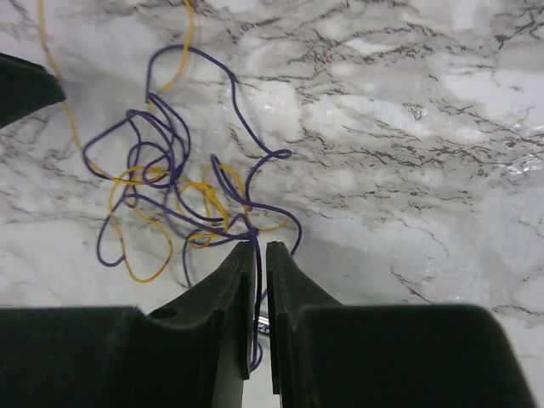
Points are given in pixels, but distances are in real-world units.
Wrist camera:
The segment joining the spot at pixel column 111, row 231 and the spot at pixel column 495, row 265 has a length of 21.6cm.
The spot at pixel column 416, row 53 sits 15.0cm from the camera.
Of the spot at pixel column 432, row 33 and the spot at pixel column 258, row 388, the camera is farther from the spot at pixel column 258, row 388.
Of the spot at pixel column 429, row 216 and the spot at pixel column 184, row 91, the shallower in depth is the spot at pixel column 429, row 216.
